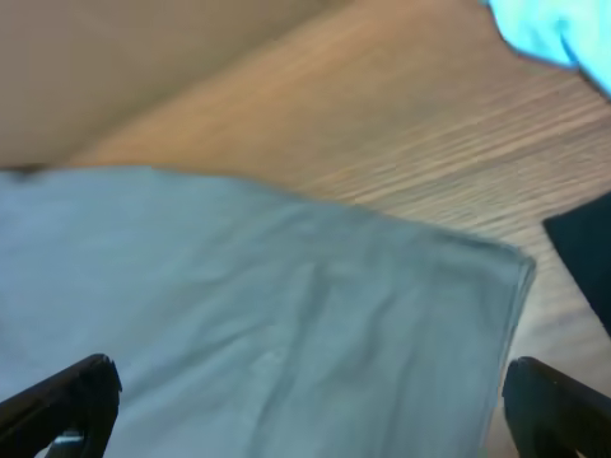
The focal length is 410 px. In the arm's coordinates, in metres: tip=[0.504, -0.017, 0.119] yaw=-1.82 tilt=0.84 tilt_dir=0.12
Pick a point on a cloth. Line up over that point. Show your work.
Cloth: pixel (302, 319)
Where the gripper would land: (408, 377)
Offset right in the picture ≈ -0.061 m
Offset up in the picture ≈ 0.032 m
Picture right, in the arm's axes = (cos(yaw), sin(yaw)) = (cos(-1.82), sin(-1.82)) = (-0.247, -0.969)
Picture up, in the arm's axes = (-sin(yaw), cos(yaw)) = (0.969, -0.247)
Move = offset right × picture right + offset up × picture up = -0.061 × (-0.247, -0.969) + 0.032 × (0.969, -0.247) = (0.046, 0.051) m
Goal = tip + move = (0.504, -0.017) + (0.046, 0.051) = (0.550, 0.034) m
Distance to move = √(0.046² + 0.051²) = 0.069 m
Lined up already (within 0.02 m)? 0.069 ≥ 0.02, so no
